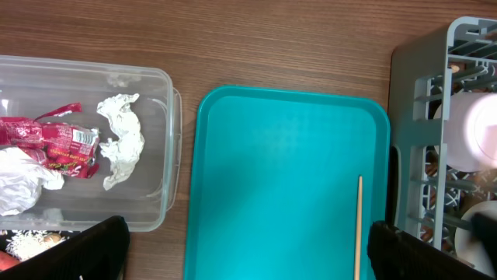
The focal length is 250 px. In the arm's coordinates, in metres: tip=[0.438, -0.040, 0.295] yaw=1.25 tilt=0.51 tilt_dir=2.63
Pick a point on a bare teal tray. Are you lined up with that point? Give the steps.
Bare teal tray: pixel (289, 144)
Going straight down, the gripper lands at: (228, 171)
Offset right in the picture: about 0.094 m
Offset up in the picture: about 0.043 m
Picture right, in the arm's axes = (cos(yaw), sin(yaw)) = (cos(1.25), sin(1.25)) = (0.315, 0.949)
Picture up, in the arm's axes = (-sin(yaw), cos(yaw)) = (-0.949, 0.315)
Move = offset right * picture right + offset up * picture up = 0.094 * (0.315, 0.949) + 0.043 * (-0.949, 0.315) = (-0.011, 0.103) m
New position = tip + move = (0.438, -0.040) + (-0.011, 0.103) = (0.427, 0.063) m
Length of the move = sqrt((-0.011)^2 + 0.103^2) = 0.104 m
Lined up (within 0.02 m)? 0.104 >= 0.02, so no
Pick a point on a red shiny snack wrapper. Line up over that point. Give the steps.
Red shiny snack wrapper: pixel (59, 144)
Going straight down, the gripper lands at: (228, 171)
Offset right in the picture: about -0.237 m
Offset up in the picture: about 0.037 m
Picture right, in the arm's axes = (cos(yaw), sin(yaw)) = (cos(1.25), sin(1.25)) = (0.315, 0.949)
Picture up, in the arm's axes = (-sin(yaw), cos(yaw)) = (-0.949, 0.315)
Move = offset right * picture right + offset up * picture up = -0.237 * (0.315, 0.949) + 0.037 * (-0.949, 0.315) = (-0.110, -0.213) m
New position = tip + move = (0.438, -0.040) + (-0.110, -0.213) = (0.328, -0.253) m
Length of the move = sqrt((-0.110)^2 + (-0.213)^2) = 0.240 m
Lined up before moving (within 0.02 m)? 0.240 >= 0.02, so no
